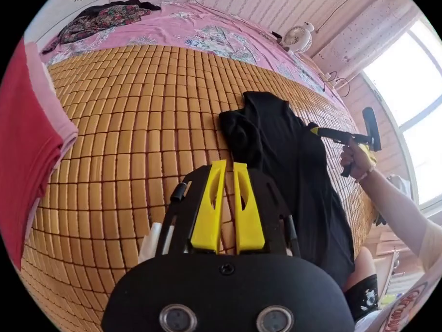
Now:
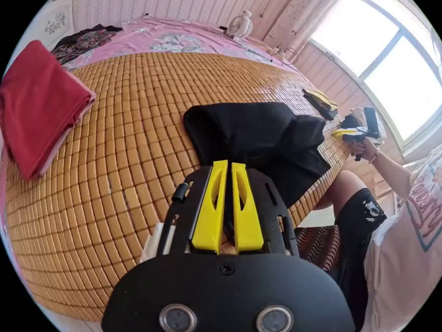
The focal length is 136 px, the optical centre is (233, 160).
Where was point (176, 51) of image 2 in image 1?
[222, 55]
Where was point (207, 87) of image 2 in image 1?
hidden
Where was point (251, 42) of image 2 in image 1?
[303, 59]
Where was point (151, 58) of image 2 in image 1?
[185, 56]
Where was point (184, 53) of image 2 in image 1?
[232, 60]
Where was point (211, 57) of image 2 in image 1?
[266, 76]
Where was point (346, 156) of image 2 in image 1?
[371, 227]
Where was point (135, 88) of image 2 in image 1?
[147, 121]
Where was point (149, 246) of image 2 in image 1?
on the gripper
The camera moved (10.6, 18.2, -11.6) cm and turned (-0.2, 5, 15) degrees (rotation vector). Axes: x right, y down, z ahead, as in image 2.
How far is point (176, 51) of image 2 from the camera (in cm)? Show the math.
Match in image 1: (222, 55)
Lens distortion: too large to triangulate
Depth ≈ 49.3 cm
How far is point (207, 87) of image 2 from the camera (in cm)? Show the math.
Match in image 1: hidden, so can't triangulate
Depth ≈ 41.0 cm
